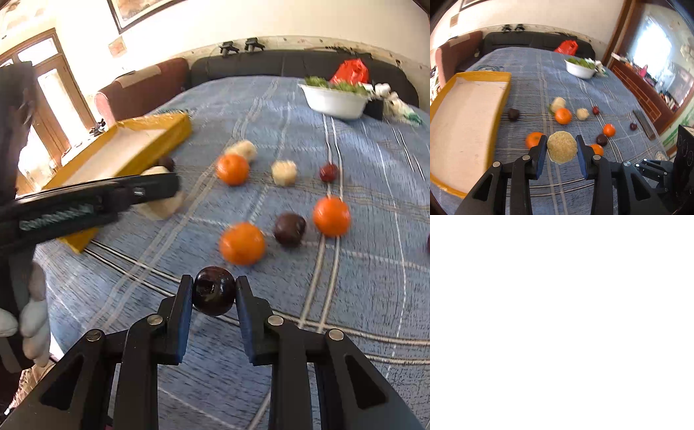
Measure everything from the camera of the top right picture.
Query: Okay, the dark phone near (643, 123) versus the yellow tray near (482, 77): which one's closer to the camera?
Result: It's the yellow tray.
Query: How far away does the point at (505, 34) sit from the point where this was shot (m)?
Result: 1.002 m, roughly.
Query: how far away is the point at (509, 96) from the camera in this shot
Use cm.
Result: 25.1 cm.
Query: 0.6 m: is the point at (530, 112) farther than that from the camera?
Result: no
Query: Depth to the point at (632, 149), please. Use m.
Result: Looks like 0.220 m.
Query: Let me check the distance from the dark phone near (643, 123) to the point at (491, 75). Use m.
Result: I'd say 0.594 m.
